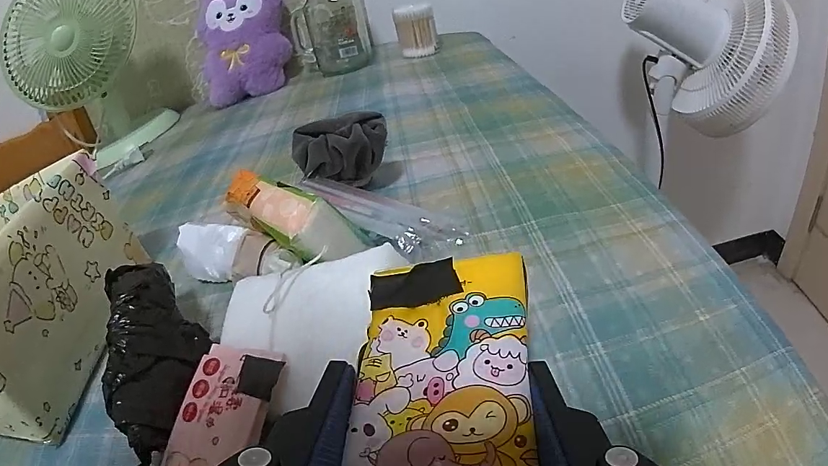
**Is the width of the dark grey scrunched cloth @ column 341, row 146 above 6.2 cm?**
no

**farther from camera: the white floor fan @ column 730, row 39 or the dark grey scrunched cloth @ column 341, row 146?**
the white floor fan

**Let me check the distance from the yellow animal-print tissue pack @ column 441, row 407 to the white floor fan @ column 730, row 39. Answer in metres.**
about 0.667 m

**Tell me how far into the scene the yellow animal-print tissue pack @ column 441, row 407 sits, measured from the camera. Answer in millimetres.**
about 105 mm

